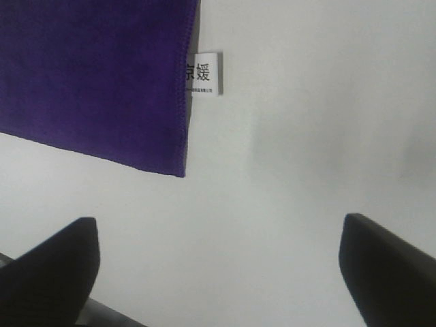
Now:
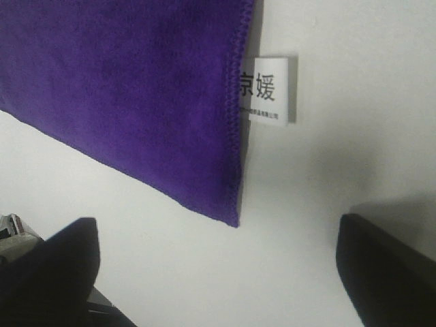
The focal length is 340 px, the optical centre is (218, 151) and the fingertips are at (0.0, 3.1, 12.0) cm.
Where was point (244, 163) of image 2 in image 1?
[188, 128]
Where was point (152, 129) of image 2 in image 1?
[112, 111]
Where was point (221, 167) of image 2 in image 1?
[171, 133]
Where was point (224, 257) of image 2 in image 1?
[173, 205]
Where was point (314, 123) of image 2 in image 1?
[234, 94]
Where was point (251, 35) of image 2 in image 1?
[192, 39]
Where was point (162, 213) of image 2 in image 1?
[120, 182]
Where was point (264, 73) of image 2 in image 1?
[202, 63]
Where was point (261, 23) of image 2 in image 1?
[198, 32]
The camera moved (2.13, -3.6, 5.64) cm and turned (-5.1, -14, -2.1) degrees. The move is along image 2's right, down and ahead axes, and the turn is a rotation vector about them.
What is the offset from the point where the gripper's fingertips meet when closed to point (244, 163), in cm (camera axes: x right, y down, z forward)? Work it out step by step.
Match in image 1: (188, 128)
Lens distortion: small
Without the rotation = (188, 128) rotated by (5.1, 14, 2.1) degrees = (273, 97)
Parallax in y = 97 - 163 = -66 px
Pixels from centre = 97 - 151 = -54 px
Depth = (focal length × move down - pixels from centre × move ahead) / parallax = (340 × (-3.6) - (-54) × 5.64) / (-66) = (-1224 - (-304.56)) / (-66) = -919.44 / (-66) = 13.9 cm
Right of the camera = (x - centre x) × depth / focal length = (244 - 218) × 13.9 / 340 = 1.1 cm
Down from the camera = (y - centre y) × depth / focal length = (163 - 151) × 13.9 / 340 = 0.5 cm
From the fingertips = (right, down, depth) - fingertips = (1.1, 0.5, 13.9) - (0.0, 3.1, 12.0) = (1.1, -2.6, 1.9) cm
If I closed now, would that point be between the fingertips? no
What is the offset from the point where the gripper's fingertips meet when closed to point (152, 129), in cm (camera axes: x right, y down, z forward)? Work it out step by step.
Match in image 1: (112, 111)
Lens distortion: small
Without the rotation = (112, 111) rotated by (5.1, 14, 2.1) degrees = (199, 80)
Parallax in y = 80 - 129 = -49 px
Pixels from centre = 80 - 151 = -71 px
Depth = (focal length × move down - pixels from centre × move ahead) / parallax = (340 × (-3.6) - (-71) × 5.64) / (-49) = (-1224 - (-400.44)) / (-49) = -823.56 / (-49) = 16.8 cm
Right of the camera = (x - centre x) × depth / focal length = (152 - 218) × 16.8 / 340 = -3.3 cm
Down from the camera = (y - centre y) × depth / focal length = (129 - 151) × 16.8 / 340 = -1.1 cm
From the fingertips = (right, down, depth) - fingertips = (-3.3, -1.1, 16.8) - (0.0, 3.1, 12.0) = (-3.3, -4.2, 4.8) cm
If I closed now, would that point be between the fingertips? no
